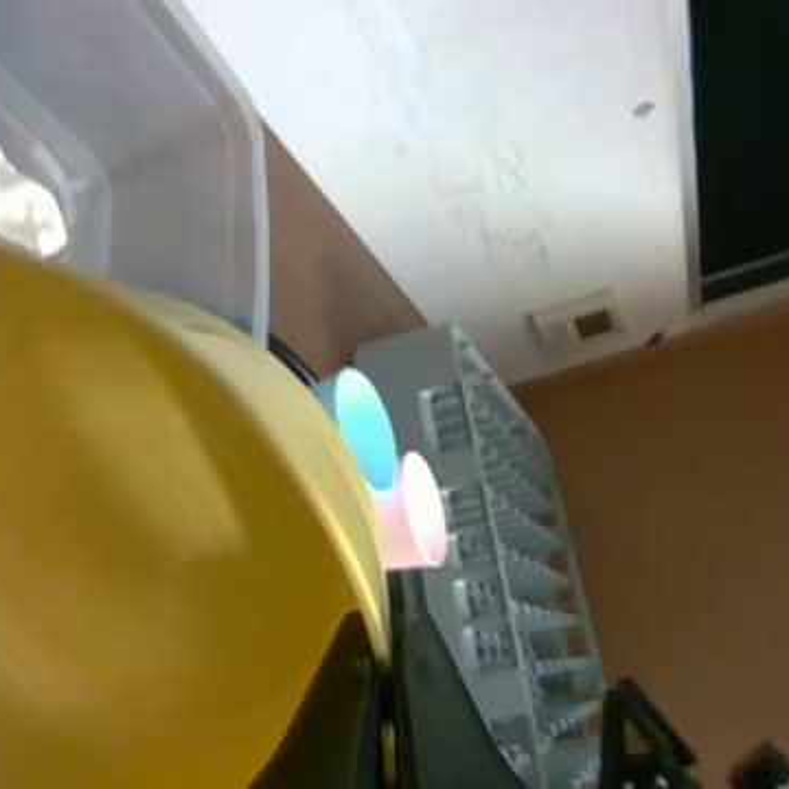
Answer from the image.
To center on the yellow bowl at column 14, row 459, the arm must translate left.
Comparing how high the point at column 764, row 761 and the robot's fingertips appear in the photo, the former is lower.
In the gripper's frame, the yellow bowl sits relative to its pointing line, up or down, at 7 mm up.
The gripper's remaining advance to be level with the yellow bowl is 37 mm.
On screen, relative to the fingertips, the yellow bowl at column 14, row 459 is higher.
